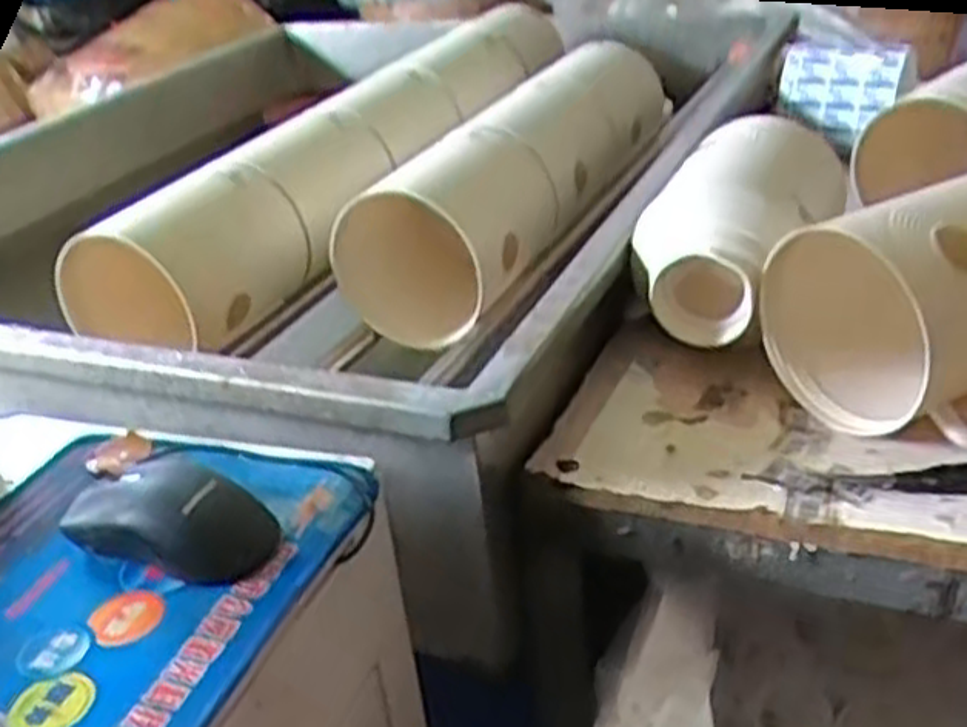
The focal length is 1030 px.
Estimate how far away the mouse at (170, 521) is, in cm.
52.1
